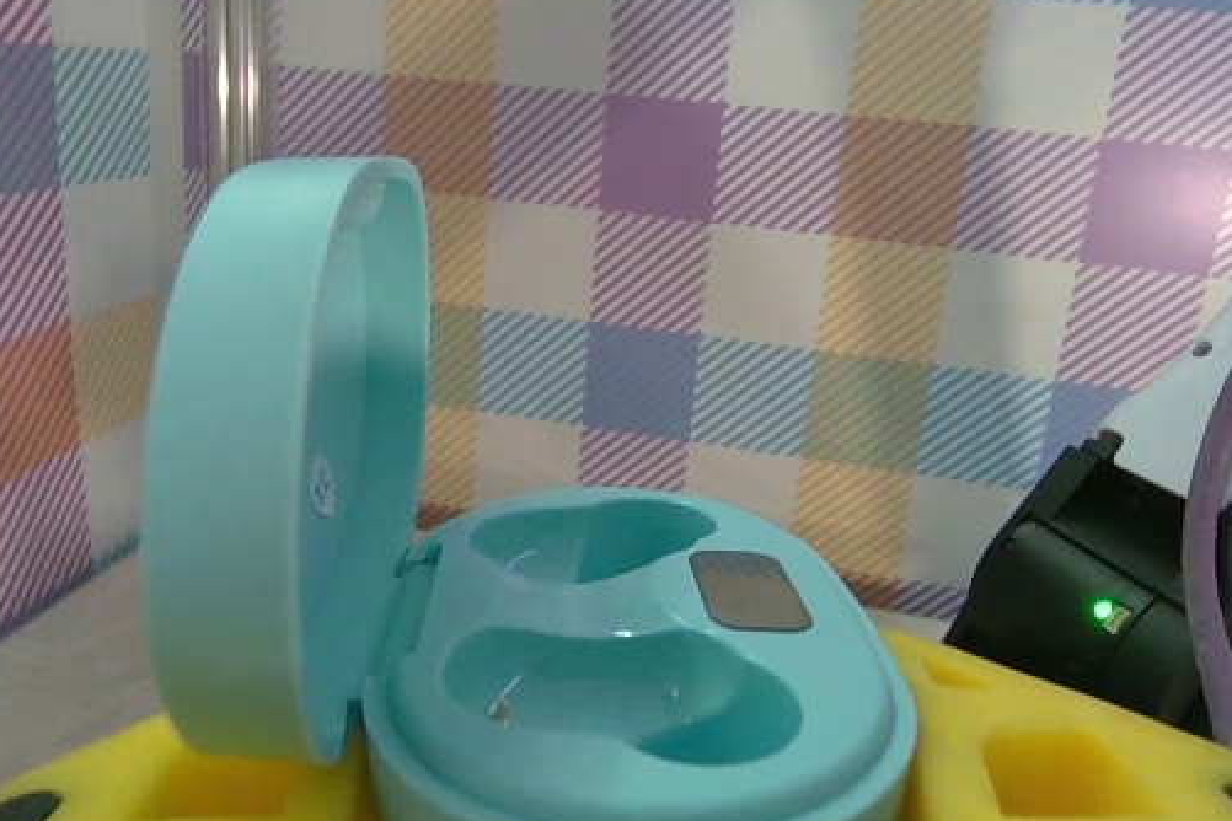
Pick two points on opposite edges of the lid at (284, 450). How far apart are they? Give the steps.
Actual span ~ 3.6 cm
Opposite edges: (260, 753), (308, 160)
Span in the image = sqrt((308 - 260)**2 + (753 - 160)**2) = 595 px
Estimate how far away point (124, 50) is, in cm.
65.5
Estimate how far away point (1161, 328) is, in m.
0.688
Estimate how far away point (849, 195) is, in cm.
70.8
